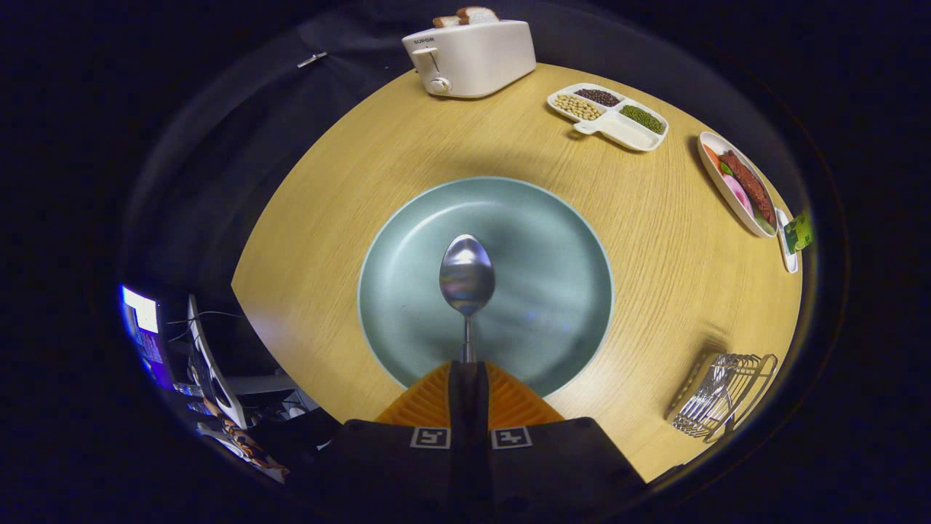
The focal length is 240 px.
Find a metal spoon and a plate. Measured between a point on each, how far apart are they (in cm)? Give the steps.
Metal spoon: at (467, 271), depth ≈ 16.0 cm
Plate: at (544, 317), depth ≈ 17.5 cm
Difference across the image ≈ 7.2 cm
Depth difference = 17.5 - 16.0 = 1.5 cm
Distance = √(difference across the image² + depth difference²) = √(7.2² + 1.5²) = 7.4 cm
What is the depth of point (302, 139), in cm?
46.4
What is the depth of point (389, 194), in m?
0.244
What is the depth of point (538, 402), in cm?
9.1
